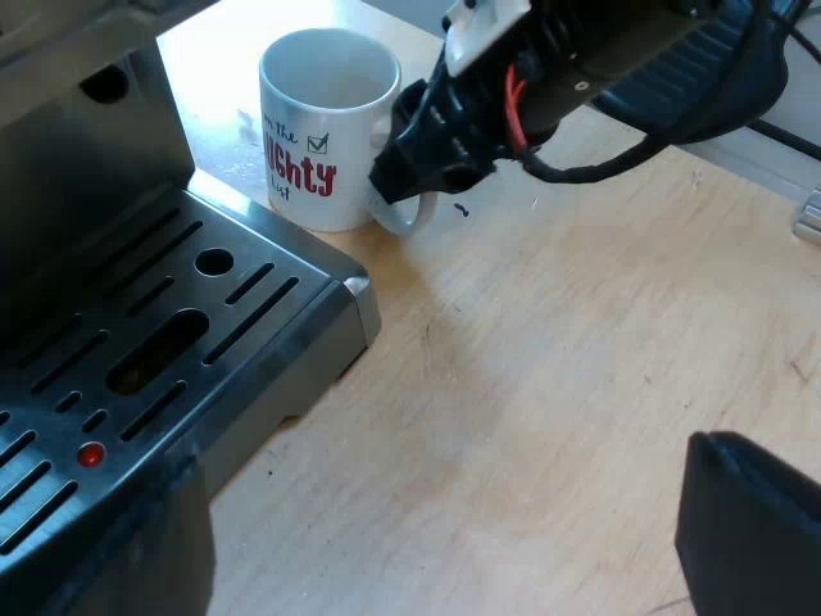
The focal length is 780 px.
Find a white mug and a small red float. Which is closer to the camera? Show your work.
White mug: at (321, 122), depth ≈ 42.3 cm
Small red float: at (90, 453), depth ≈ 32.2 cm
Comparison: 32.2 < 42.3
Closer to the camera: small red float
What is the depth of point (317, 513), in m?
0.376
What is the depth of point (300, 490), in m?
0.383
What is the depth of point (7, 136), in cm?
32.2
